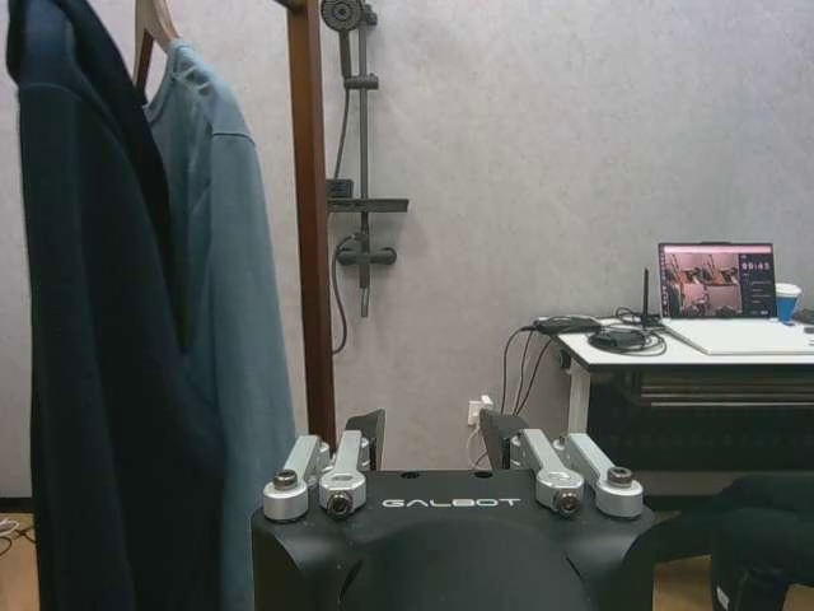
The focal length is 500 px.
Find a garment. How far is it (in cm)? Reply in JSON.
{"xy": [235, 353], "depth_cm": 37.5}
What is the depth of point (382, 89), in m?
1.550
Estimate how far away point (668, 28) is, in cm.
151.3
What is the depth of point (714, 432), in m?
1.557
